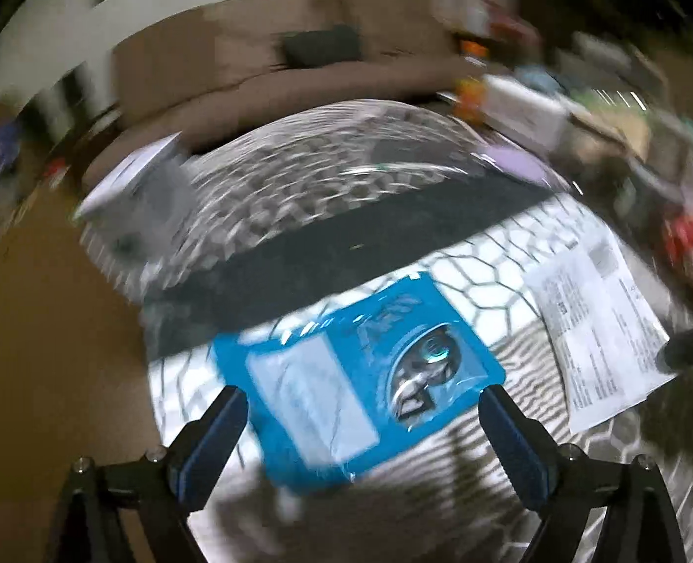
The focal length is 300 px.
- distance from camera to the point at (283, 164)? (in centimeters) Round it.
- About 40 centimeters.
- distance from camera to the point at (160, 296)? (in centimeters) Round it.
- About 27 centimeters.
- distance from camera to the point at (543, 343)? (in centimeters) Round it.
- About 17 centimeters.
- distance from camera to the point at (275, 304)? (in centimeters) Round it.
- About 23 centimeters.
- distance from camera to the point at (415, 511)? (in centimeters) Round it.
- About 12 centimeters.
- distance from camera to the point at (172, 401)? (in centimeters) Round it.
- About 19 centimeters.
